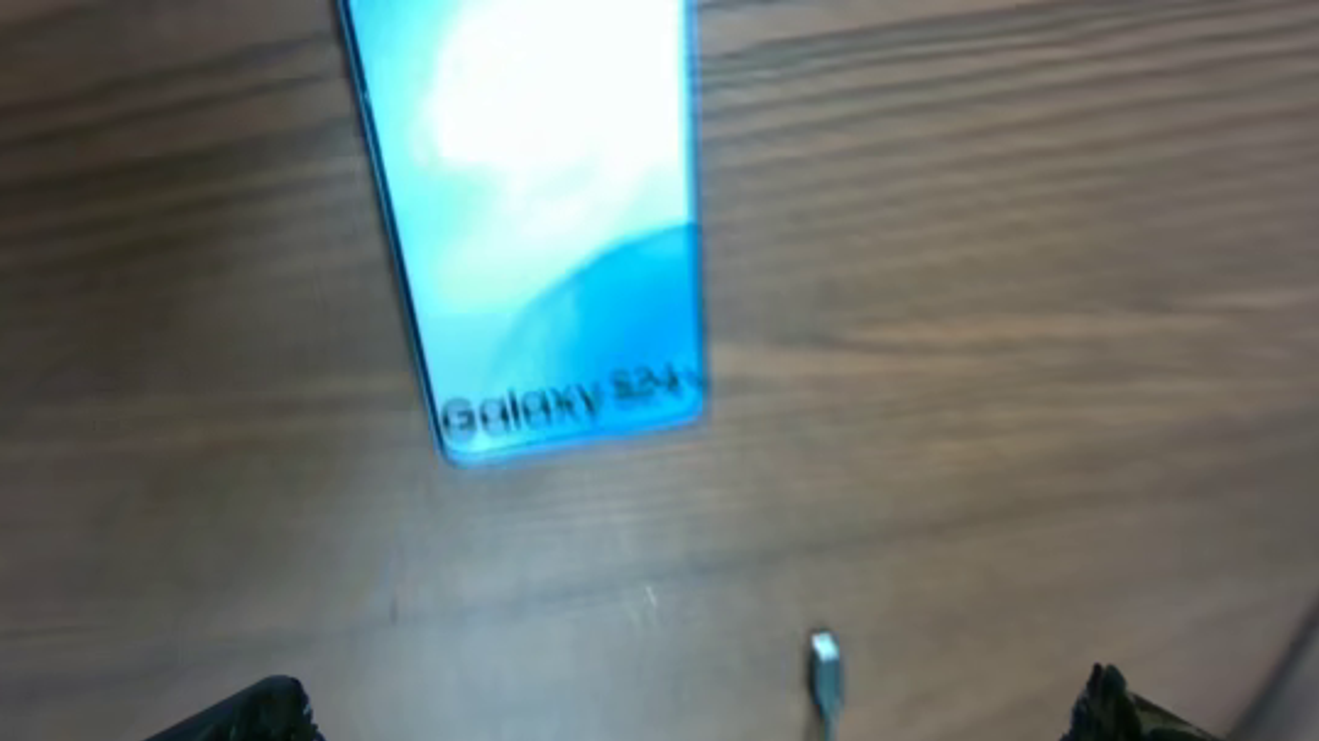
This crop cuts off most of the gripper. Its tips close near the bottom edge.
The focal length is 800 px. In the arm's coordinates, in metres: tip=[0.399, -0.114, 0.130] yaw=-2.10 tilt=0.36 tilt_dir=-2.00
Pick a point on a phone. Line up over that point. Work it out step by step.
Phone: at (524, 94)
Where the gripper would land: (528, 378)
Error right in the picture: about 0.004 m
Error up in the picture: about 0.068 m
Picture right, in the arm's axes = (cos(yaw), sin(yaw)) = (cos(-2.10), sin(-2.10)) = (-0.505, -0.863)
Picture up, in the arm's axes = (-sin(yaw), cos(yaw)) = (0.863, -0.505)
Move = error right * picture right + error up * picture up = 0.004 * (-0.505, -0.863) + 0.068 * (0.863, -0.505) = (0.057, -0.038) m
Target = tip + move = (0.399, -0.114) + (0.057, -0.038) = (0.456, -0.152) m
Length of the move = sqrt(0.057^2 + (-0.038)^2) = 0.069 m
Already lined up (within 0.02 m)? 0.069 >= 0.02, so no
